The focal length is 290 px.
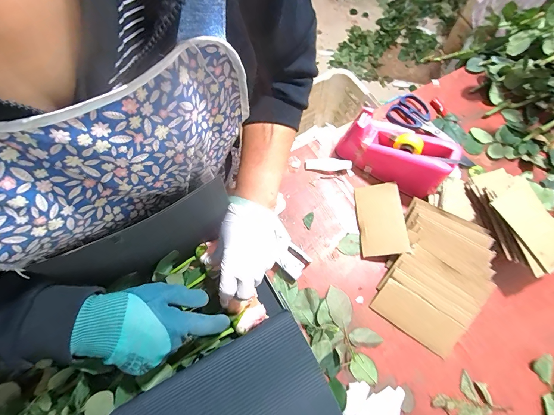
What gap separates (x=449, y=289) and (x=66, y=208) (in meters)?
0.537

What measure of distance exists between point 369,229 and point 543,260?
0.888ft

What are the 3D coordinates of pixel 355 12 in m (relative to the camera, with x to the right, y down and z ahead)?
(0.505, -1.262, 1.843)

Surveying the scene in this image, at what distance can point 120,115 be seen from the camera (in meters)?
0.201

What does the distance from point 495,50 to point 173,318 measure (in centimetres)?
193.1

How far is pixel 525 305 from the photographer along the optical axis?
0.499 metres

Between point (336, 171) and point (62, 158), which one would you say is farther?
point (336, 171)

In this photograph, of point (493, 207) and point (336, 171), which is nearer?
point (493, 207)

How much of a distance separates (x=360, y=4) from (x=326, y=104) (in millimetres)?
936

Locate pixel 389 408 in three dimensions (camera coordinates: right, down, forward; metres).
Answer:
(0.163, 0.291, 0.414)

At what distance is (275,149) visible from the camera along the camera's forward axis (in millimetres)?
383

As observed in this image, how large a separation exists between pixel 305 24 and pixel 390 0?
2037mm

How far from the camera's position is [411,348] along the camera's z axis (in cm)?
47.4

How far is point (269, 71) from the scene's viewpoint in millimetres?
345

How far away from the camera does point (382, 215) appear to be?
53.2 cm

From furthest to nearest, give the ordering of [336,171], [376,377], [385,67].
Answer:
[385,67] > [336,171] > [376,377]

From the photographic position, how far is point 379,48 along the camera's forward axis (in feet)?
5.690

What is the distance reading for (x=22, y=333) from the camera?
0.267 m

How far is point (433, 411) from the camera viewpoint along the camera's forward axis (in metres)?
0.441

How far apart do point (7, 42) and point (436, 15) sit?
7.523 feet

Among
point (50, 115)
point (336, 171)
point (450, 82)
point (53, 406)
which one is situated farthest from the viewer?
point (450, 82)

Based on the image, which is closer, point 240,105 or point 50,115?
point 50,115

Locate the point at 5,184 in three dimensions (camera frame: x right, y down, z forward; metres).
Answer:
(-0.184, -0.015, 0.193)
